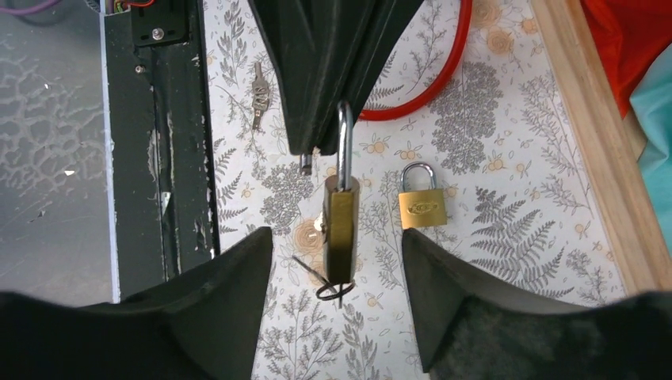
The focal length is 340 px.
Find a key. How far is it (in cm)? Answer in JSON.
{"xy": [260, 85], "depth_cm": 41.1}
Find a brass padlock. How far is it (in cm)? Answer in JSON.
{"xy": [421, 203], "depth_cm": 36.5}
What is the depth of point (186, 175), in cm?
40.9
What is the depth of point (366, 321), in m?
0.376
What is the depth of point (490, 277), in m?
0.093
